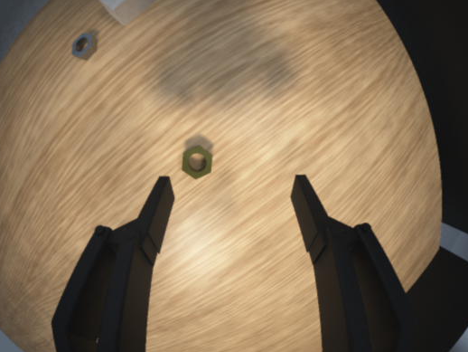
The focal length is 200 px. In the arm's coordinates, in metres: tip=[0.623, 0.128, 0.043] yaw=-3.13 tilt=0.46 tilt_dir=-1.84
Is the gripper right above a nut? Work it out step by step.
Nut: pixel (190, 170)
Spot straight below the gripper: (220, 163)
Gap right in the image ≈ -0.027 m
Gap up in the image ≈ -0.003 m
Image right, in the arm's axes = (cos(yaw), sin(yaw)) = (cos(-3.13), sin(-3.13)) = (-1.000, -0.012)
Image up, in the arm's axes = (-sin(yaw), cos(yaw)) = (0.012, -1.000)
Move = gap right * image right + gap up * image up = -0.027 * (-1.000, -0.012) + (-0.003) * (0.012, -1.000) = (0.027, 0.003) m
Goal = tip + move = (0.623, 0.128) + (0.027, 0.003) = (0.650, 0.131) m
Length of the move = sqrt(0.027^2 + 0.003^2) = 0.027 m
Lined up (within 0.02 m)? 0.027 >= 0.02, so no
